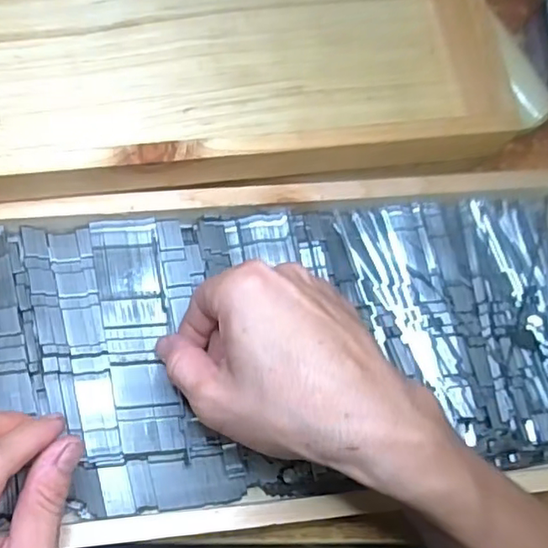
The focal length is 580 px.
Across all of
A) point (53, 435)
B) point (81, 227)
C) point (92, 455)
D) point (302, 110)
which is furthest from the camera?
point (302, 110)

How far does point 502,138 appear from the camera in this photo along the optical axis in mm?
390

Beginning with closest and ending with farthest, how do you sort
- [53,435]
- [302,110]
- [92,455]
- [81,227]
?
[53,435], [92,455], [81,227], [302,110]

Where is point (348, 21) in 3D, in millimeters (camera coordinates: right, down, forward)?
(43, -161, 421)

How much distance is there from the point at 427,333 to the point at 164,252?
164mm

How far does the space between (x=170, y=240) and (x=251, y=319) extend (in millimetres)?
117

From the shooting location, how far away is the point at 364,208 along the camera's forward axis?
0.389 meters

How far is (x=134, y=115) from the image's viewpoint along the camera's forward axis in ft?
1.171

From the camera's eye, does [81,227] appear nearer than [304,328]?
No

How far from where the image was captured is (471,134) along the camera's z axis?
37.5cm

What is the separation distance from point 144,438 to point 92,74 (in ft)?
0.726

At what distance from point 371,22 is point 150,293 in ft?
0.775

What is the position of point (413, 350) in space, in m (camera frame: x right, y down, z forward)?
(0.079, 0.047, 0.360)

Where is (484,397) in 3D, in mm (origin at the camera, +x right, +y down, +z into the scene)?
(120, 75, 362)

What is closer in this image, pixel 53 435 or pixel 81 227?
pixel 53 435

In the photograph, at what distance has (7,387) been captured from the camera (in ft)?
0.954

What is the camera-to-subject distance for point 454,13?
427mm

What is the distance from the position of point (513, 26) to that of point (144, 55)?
0.300 meters

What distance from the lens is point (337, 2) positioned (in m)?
0.423

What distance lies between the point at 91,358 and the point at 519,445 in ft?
0.851

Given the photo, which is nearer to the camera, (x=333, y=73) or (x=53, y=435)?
(x=53, y=435)

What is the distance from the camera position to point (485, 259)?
1.311ft

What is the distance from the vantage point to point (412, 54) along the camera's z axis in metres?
0.430
